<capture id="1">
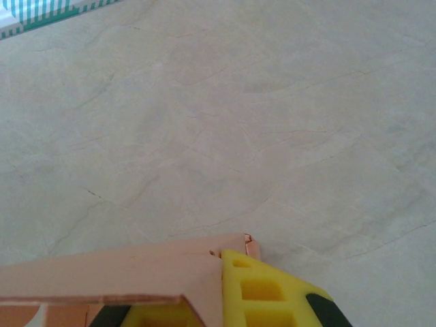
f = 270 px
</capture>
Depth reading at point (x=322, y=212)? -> 0.208 m
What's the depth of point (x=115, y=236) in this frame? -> 0.238 m
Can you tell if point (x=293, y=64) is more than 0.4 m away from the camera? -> No
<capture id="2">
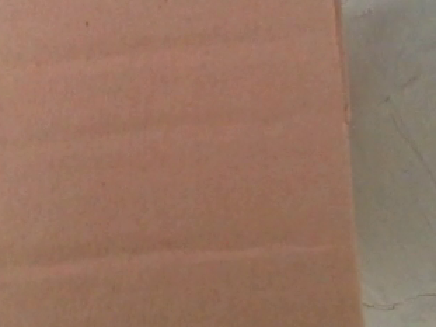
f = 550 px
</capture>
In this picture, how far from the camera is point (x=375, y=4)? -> 0.147 m
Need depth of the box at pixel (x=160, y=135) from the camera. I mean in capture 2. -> 0.058 m
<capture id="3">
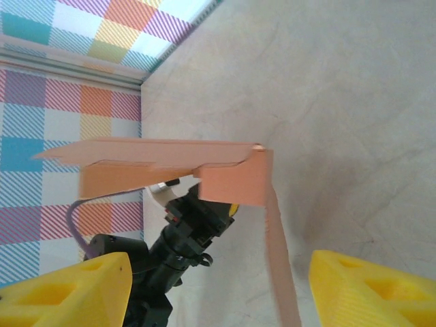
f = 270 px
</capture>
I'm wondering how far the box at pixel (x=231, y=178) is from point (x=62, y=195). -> 0.684 m
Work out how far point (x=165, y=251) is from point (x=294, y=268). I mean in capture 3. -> 0.170 m
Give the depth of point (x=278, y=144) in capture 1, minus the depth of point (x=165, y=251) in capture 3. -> -0.100 m
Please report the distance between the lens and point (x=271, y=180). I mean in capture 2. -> 0.058 m
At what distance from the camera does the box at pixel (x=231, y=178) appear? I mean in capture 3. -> 0.179 m
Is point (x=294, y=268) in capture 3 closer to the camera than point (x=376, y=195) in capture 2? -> No
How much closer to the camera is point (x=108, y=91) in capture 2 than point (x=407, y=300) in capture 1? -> 0.120 m
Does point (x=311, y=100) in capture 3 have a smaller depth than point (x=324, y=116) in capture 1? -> No
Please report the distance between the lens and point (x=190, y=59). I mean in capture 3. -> 0.590 m
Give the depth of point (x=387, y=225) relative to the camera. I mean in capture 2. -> 0.156 m
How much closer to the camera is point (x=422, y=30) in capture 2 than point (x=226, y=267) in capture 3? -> 0.328 m
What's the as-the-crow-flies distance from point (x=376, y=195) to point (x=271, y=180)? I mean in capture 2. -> 0.107 m
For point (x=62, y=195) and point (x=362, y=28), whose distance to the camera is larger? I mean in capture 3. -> Point (x=62, y=195)
